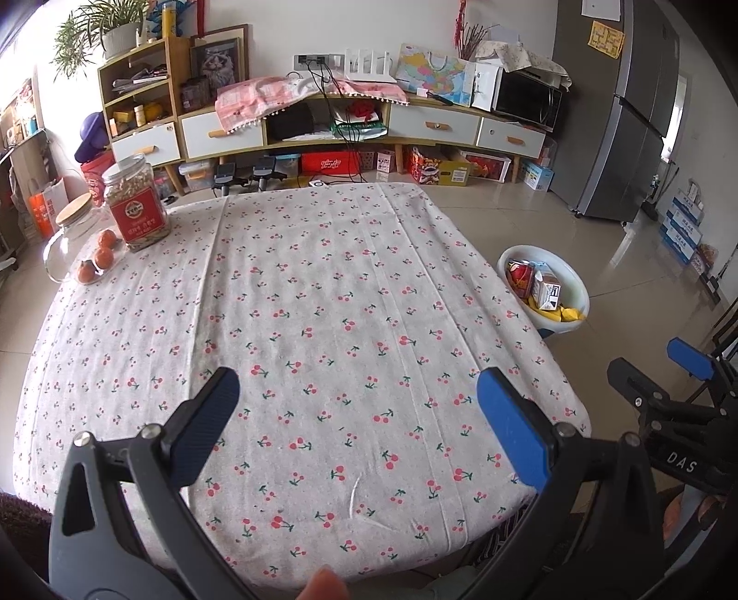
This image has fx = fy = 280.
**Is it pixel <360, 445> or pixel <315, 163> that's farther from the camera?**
Pixel <315, 163>.

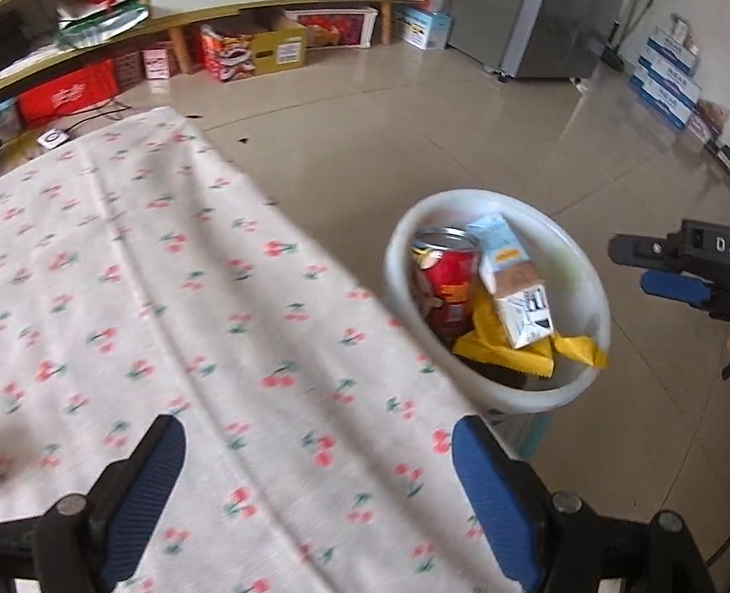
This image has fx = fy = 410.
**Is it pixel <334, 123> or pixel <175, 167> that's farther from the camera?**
Pixel <334, 123>.

